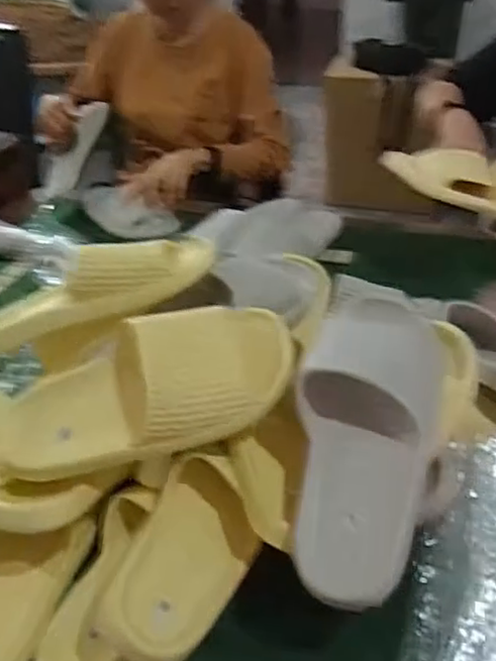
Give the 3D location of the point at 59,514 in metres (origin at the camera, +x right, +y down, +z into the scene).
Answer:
(-0.156, 0.151, 0.557)

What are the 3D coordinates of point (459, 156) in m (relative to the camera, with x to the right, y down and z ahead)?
(0.290, -0.239, 0.907)

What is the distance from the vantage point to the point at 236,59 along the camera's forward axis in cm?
122.0

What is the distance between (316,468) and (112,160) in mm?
1102

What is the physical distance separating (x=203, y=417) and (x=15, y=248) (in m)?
0.684

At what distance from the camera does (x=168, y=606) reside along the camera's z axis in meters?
0.516

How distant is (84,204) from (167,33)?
0.350m

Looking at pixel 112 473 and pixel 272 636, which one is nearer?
pixel 272 636

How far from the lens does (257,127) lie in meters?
1.253

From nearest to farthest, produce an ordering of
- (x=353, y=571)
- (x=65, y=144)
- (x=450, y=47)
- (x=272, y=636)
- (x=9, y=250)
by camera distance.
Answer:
(x=353, y=571)
(x=272, y=636)
(x=9, y=250)
(x=65, y=144)
(x=450, y=47)

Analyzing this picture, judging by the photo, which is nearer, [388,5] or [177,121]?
[177,121]

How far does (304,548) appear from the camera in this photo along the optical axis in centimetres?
50.5

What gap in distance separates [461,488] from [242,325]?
23.7 centimetres

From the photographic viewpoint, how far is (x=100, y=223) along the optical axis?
1.174m

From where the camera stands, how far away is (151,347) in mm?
529

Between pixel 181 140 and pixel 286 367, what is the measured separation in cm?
84.0

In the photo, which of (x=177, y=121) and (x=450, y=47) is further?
(x=450, y=47)

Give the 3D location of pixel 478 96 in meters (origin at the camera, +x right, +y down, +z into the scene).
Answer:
(0.406, -0.414, 1.161)

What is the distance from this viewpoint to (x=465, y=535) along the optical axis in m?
0.557

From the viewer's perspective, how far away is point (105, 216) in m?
1.168

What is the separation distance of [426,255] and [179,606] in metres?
0.757

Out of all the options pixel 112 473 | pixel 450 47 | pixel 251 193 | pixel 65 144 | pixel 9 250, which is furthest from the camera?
pixel 450 47

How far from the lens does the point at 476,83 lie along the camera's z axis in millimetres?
1160
